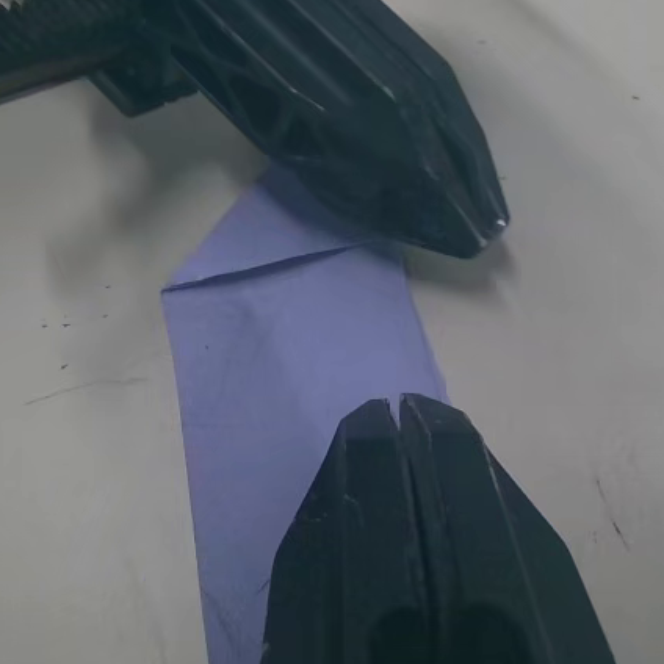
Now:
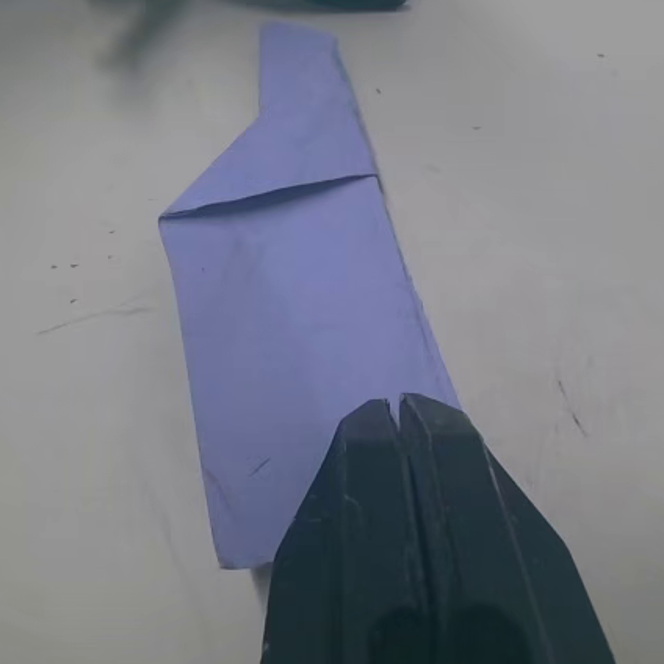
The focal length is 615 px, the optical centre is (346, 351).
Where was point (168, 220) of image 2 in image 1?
[171, 291]
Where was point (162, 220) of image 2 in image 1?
[164, 292]
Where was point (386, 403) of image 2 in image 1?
on the gripper
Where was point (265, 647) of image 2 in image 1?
on the gripper
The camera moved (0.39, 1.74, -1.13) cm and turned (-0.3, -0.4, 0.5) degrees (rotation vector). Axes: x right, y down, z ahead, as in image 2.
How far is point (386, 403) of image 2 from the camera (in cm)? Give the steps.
In image 1: it moves with the camera, so can't triangulate
Estimated depth ≈ 9.9 cm
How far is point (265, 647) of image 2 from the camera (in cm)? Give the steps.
In image 1: it moves with the camera, so can't triangulate
Estimated depth ≈ 5.9 cm
